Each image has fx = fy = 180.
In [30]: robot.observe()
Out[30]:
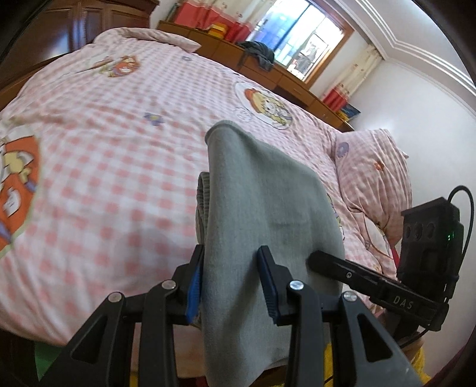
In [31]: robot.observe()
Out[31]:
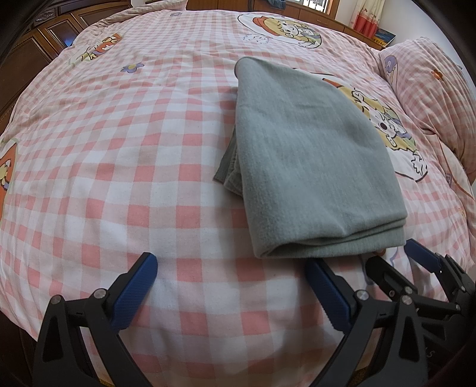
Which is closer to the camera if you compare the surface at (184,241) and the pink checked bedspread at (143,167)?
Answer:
the surface at (184,241)
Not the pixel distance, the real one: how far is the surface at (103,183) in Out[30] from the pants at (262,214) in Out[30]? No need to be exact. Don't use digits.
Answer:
twenty-two centimetres
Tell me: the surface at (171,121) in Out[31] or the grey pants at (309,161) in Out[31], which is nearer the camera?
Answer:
the grey pants at (309,161) in Out[31]
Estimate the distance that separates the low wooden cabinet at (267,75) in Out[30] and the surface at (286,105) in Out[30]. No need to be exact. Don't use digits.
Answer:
one hundred forty centimetres
